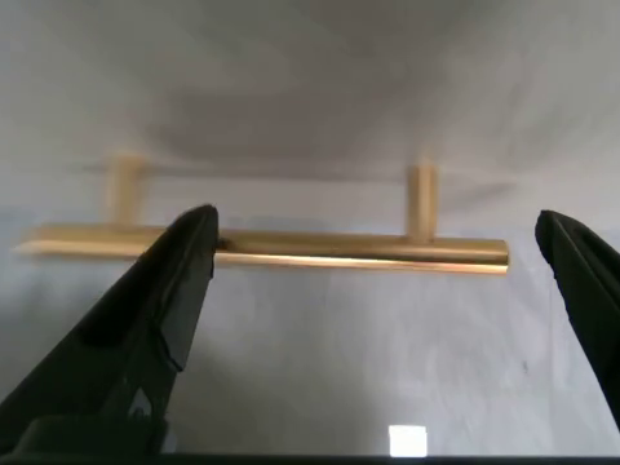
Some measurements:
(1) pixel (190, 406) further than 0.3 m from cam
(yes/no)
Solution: Yes.
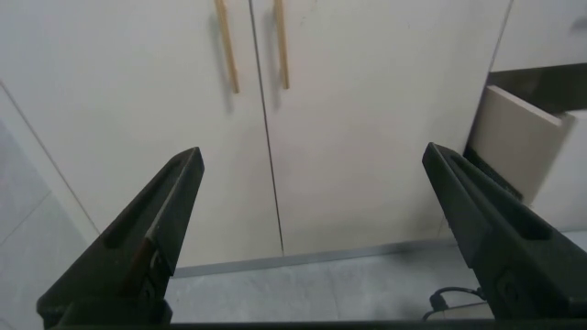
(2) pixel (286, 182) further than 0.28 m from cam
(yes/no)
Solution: Yes.
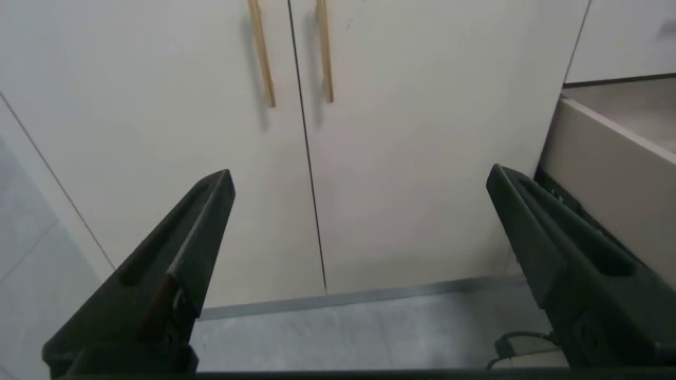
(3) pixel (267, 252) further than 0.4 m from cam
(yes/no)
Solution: Yes.
